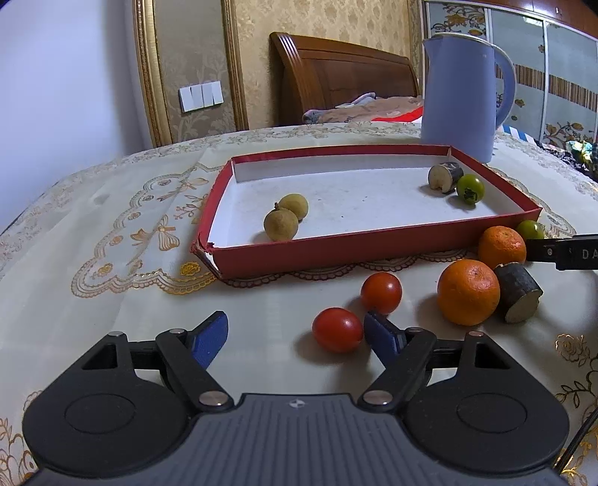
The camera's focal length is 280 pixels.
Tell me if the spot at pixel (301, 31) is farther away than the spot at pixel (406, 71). No.
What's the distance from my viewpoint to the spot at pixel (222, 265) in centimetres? 18.5 cm.
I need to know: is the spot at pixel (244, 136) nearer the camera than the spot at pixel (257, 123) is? Yes.
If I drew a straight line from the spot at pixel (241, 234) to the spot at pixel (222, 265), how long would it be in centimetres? 6.7 cm.
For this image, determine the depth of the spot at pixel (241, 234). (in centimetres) 24.7 cm.
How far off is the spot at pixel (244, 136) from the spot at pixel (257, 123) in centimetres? 64.2 cm.
